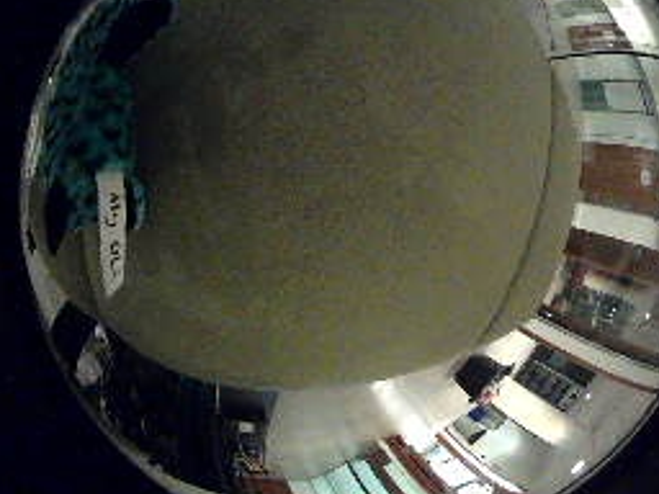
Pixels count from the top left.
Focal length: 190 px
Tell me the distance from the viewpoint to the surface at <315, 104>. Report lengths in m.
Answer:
0.098 m
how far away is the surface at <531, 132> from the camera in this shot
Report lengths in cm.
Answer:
15.3 cm
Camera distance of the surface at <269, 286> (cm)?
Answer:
13.8 cm
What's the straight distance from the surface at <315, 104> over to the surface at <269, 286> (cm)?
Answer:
12.4 cm
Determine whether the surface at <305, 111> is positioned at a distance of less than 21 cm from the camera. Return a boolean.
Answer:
True
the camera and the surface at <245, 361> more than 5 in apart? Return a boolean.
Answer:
True
